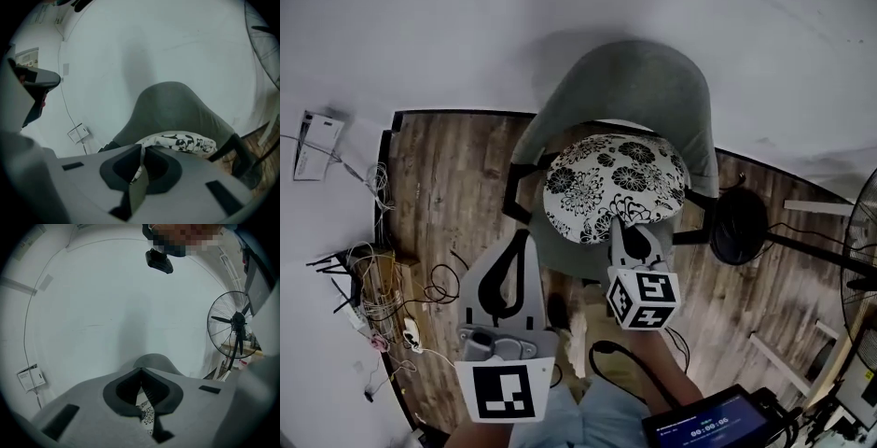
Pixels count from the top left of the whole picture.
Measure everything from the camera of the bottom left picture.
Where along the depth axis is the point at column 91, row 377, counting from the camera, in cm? Looks like 44.0 cm.
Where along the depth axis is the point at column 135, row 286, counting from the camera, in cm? Looks like 44.6 cm.
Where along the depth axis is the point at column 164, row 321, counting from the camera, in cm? Looks like 52.2 cm.
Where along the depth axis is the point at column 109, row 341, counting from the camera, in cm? Looks like 45.0 cm.
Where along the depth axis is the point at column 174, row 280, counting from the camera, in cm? Looks like 50.6 cm.
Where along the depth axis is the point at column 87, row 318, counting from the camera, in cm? Looks like 39.9 cm.
